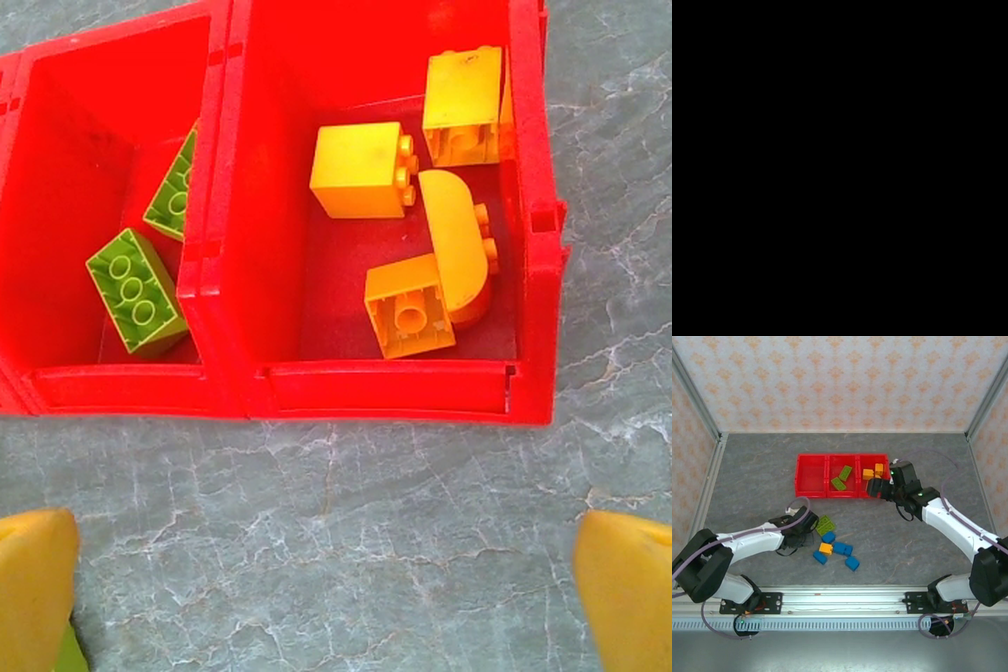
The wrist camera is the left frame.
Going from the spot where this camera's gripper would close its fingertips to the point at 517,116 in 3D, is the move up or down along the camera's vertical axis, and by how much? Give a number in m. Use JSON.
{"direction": "up", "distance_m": 0.106}

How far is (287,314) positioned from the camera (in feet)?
0.81

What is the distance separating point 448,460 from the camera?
0.765 feet

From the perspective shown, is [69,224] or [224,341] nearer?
[224,341]

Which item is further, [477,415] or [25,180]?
[25,180]

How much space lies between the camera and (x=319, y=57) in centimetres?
24.8

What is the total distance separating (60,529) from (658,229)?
242 millimetres

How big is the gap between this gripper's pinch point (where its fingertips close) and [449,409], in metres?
0.12

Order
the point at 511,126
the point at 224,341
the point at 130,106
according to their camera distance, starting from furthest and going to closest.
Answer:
the point at 130,106, the point at 224,341, the point at 511,126

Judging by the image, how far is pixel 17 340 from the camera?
25.1 centimetres

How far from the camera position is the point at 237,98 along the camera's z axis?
0.21m

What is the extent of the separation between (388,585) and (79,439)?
18.3 cm

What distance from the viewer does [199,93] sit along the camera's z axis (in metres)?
0.28

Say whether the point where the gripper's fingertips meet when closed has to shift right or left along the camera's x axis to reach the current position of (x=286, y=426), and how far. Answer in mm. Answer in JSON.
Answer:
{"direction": "left", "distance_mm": 22}

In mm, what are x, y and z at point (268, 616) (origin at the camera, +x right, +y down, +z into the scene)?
(-30, 124, 241)

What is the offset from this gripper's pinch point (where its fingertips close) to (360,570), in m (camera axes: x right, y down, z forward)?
(0.012, 0.065, 0.140)

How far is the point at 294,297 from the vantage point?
0.834ft

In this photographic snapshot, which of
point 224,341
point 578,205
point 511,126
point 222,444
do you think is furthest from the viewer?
point 222,444

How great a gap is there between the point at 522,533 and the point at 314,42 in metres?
0.23

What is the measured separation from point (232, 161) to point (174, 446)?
14.7 centimetres

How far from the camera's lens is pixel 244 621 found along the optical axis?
24.3cm

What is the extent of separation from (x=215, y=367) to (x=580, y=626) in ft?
0.55

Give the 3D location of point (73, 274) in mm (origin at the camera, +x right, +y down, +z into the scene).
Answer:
(-139, -32, 285)

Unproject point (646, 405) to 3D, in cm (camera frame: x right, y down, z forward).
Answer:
(12.1, 2.7, 21.5)

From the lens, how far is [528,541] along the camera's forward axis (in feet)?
0.71

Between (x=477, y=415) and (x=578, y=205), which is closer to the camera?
(x=477, y=415)

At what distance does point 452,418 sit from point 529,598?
3.00 inches
